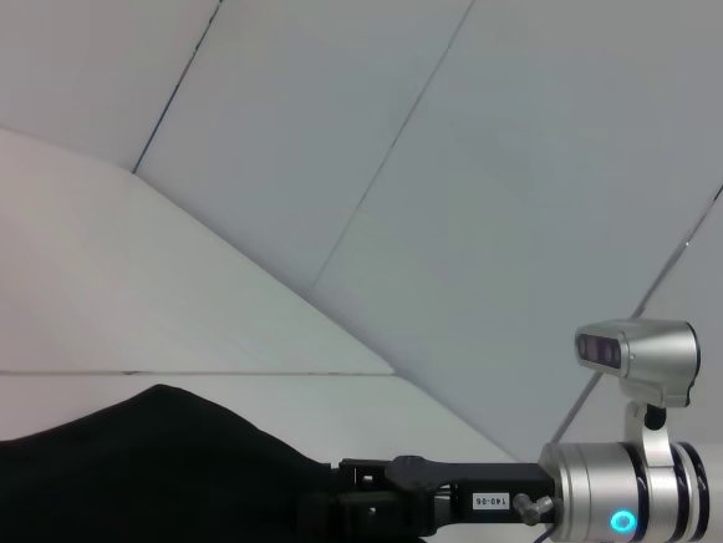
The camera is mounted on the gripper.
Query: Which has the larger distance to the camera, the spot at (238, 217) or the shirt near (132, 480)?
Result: The spot at (238, 217) lies farther out.
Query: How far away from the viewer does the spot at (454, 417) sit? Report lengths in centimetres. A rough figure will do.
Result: The camera is 90 centimetres from the spot at (454, 417).
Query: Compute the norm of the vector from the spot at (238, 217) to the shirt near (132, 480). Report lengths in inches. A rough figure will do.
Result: I'd say 28 inches.
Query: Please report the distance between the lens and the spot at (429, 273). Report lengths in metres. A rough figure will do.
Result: It's 0.94 metres away.
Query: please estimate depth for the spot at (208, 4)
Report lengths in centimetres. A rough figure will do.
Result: Roughly 111 centimetres from the viewpoint.
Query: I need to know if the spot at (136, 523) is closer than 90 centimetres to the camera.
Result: yes
